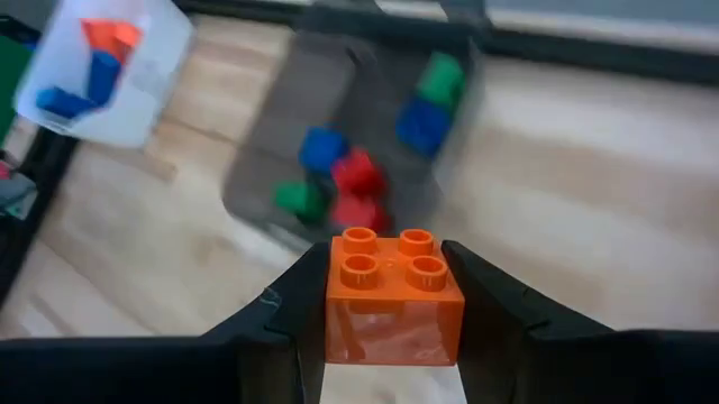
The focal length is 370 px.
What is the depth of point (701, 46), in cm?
22.6
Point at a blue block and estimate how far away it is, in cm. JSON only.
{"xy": [326, 146], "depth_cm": 28.7}
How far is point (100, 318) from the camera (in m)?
0.396
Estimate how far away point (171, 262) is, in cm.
37.1
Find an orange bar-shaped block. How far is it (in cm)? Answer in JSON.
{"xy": [396, 299], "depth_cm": 8.0}
